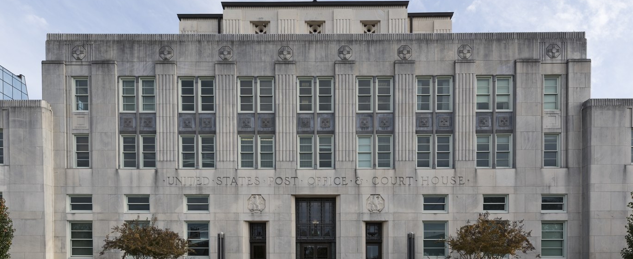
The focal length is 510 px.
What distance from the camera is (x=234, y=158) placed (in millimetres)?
29566

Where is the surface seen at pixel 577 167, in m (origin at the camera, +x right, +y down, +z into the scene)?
(15.16, 2.19, 29.72)

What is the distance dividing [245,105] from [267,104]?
1308 millimetres

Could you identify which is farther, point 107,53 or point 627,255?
point 107,53

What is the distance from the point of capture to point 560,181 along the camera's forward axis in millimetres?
29650

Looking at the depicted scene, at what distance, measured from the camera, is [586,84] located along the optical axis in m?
29.9

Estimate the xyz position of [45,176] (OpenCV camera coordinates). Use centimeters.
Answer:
(-1534, 265, 2820)

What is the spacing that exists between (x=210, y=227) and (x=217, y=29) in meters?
16.2

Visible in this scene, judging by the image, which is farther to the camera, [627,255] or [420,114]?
[420,114]

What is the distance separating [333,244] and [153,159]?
1181cm

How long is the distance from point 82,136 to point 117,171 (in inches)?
120

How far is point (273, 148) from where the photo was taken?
98.1ft

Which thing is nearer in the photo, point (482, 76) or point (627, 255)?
point (627, 255)

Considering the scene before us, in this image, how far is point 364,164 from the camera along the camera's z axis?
3001 centimetres

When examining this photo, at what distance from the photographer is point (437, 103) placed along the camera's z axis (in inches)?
1193

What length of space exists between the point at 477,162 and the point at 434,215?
4.05 meters

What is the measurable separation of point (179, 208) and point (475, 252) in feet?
53.9

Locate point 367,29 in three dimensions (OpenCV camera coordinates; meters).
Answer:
(3.82, -7.45, 38.37)

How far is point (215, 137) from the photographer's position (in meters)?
29.8

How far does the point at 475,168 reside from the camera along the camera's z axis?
29626mm

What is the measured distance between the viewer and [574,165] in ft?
97.5
